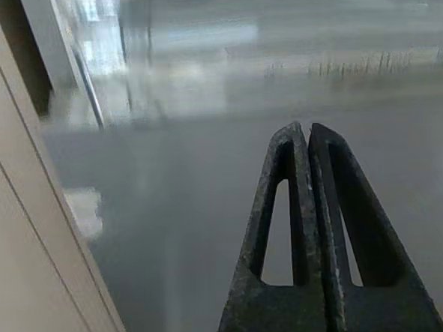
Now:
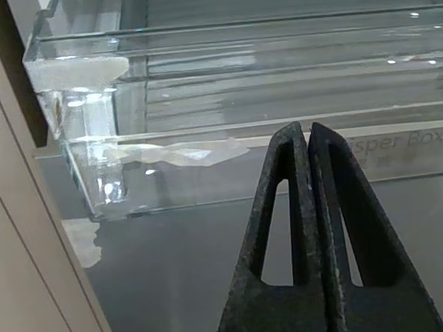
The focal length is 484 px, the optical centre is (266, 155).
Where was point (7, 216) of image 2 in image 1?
[8, 184]
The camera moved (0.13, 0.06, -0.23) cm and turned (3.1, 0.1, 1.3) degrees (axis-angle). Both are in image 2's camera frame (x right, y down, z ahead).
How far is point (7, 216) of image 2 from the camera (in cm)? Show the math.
In image 1: (8, 184)
Lens distortion: small
Corrected for the turn = (8, 184) rotated by (-3.1, -0.1, -1.3) degrees = (7, 216)
Disparity in x = 7 − 7 = 0 px, too small to triangulate
Estimated depth ≈ 68.8 cm
